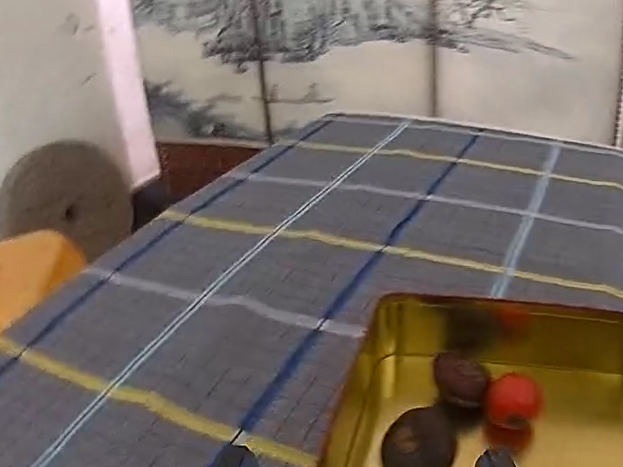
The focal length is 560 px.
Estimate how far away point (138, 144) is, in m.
1.76
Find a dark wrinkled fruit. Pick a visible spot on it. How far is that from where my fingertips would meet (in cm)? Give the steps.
Where the fingertips would meet: pixel (361, 459), depth ≈ 13.1 cm
Dark wrinkled fruit: pixel (417, 447), depth ≈ 26.4 cm
Forward = object depth - fingertip depth = 26.4 - 13.1 = 13.3 cm
Right of the fingertips ≈ 2.7 cm
Down from the fingertips ≈ 3.0 cm
Total distance = sqrt(forward^2 + right^2 + down^2) = sqrt(13.3^2 + 2.7^2 + 3.0^2) = 13.9 cm
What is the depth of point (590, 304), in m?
0.39
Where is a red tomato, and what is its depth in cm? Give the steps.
Pixel: (513, 398)
Edge pixels: (504, 428), (522, 375)
Span in pixels = sqrt((522 - 504)^2 + (428 - 375)^2) = 56 px
Real span ≈ 3.0 cm
Distance = focal length * real span / span in pixels = 560 * 3.0 / 56 = 30.0 cm
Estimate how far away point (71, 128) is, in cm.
153.8
